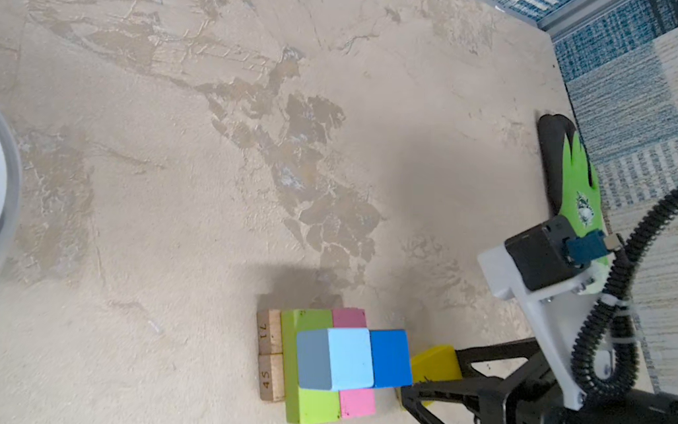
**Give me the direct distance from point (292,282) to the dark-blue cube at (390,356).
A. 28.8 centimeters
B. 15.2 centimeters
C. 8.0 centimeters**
C

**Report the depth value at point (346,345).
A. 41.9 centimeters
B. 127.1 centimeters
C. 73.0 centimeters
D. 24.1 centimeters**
D

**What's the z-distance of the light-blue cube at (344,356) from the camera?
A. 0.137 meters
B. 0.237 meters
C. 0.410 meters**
B

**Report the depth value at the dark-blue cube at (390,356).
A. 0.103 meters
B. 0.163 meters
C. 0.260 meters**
C

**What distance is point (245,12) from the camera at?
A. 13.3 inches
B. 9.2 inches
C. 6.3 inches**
A

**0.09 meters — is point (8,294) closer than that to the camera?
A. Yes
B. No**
B

